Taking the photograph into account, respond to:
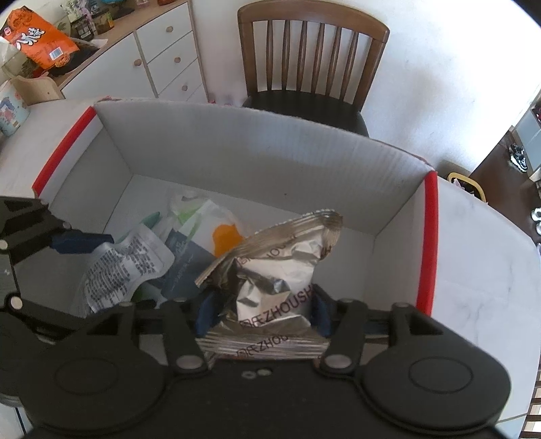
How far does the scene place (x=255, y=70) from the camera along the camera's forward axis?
2.430ft

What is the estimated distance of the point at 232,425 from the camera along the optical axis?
0.123 ft

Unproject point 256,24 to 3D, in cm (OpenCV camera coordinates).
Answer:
(-2.8, -65.1, 59.2)

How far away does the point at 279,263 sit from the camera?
124 mm

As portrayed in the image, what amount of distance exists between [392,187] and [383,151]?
3.4cm

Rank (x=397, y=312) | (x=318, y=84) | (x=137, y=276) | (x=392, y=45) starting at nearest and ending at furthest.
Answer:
(x=397, y=312) → (x=137, y=276) → (x=392, y=45) → (x=318, y=84)

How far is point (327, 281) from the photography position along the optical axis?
0.705ft

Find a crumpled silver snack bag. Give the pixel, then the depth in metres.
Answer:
(281, 270), 0.121 metres

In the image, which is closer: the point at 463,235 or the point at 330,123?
the point at 463,235

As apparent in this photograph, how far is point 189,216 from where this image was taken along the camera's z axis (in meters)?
0.182

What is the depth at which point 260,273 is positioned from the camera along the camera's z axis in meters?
0.121

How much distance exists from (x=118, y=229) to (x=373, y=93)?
3.087ft

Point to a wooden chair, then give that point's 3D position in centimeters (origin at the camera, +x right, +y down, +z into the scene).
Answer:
(318,58), at (17.9, -58.3, 68.7)

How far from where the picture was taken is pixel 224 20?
0.678 metres

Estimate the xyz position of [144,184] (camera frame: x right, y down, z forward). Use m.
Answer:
(-0.137, -0.053, 0.257)

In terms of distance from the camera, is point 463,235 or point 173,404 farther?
point 463,235

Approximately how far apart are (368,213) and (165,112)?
0.594 feet

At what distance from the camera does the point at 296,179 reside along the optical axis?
19.4 cm

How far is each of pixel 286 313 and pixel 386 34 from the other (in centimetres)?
81.1
